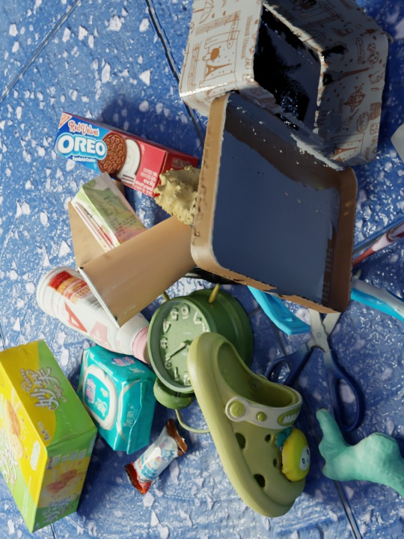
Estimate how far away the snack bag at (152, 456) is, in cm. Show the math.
Opposite edges: (179, 434), (132, 485)
Real size parallel to the image plane: about 8.1 cm
Size in the image = sqrt((179 - 132)^2 + (485 - 434)^2) = 69 px
Focal length: about 690 px
Depth = focal length * real size / size in the image = 690 * 8.1 / 69 = 81.0 cm
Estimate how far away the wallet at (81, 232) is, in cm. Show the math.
Opposite edges: (111, 179), (80, 265)
Real size parallel to the image plane: about 11.8 cm
Size in the image = sqrt((111 - 80)^2 + (265 - 179)^2) = 91 px
Depth = focal length * real size / size in the image = 690 * 11.8 / 91 = 89.5 cm
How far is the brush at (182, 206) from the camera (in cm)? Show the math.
Opposite edges: (172, 168), (289, 335)
Real size parallel to the image plane: about 20.1 cm
Size in the image = sqrt((289 - 172)^2 + (335 - 168)^2) = 204 px
Depth = focal length * real size / size in the image = 690 * 20.1 / 204 = 68.0 cm
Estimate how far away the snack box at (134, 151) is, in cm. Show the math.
Opposite edges: (61, 115), (197, 165)
Real size parallel to the image plane: about 17.3 cm
Size in the image = sqrt((197 - 61)^2 + (165 - 115)^2) = 145 px
Depth = focal length * real size / size in the image = 690 * 17.3 / 145 = 82.3 cm
